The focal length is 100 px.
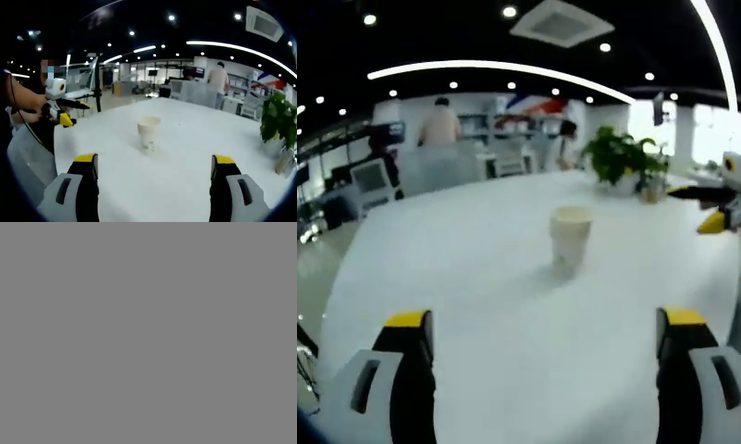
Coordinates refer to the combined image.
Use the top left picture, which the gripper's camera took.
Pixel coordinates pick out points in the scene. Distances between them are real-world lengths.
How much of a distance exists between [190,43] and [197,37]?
0.435 m

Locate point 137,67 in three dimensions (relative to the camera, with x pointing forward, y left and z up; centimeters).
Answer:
(541.3, 94.0, 273.0)

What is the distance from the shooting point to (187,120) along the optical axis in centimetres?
59.3

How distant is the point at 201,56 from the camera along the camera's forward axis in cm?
404.4

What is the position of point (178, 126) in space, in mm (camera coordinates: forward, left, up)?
(499, -131, -75)

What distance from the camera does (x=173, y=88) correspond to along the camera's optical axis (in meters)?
2.245

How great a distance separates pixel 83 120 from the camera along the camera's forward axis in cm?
49.1

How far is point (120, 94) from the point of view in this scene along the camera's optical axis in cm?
510.2

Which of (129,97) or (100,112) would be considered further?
(129,97)

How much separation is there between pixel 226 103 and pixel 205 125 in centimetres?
226.6

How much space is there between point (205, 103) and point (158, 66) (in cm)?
526.3

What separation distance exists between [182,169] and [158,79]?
19.312 ft

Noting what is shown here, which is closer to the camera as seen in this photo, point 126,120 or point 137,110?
point 126,120

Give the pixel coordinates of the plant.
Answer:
(279, 122)

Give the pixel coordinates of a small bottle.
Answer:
(284, 162)

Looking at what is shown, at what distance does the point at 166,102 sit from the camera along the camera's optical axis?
101.3cm

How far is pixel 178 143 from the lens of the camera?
0.364 metres

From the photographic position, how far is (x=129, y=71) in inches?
214.05

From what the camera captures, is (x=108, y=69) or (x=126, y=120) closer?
(x=126, y=120)
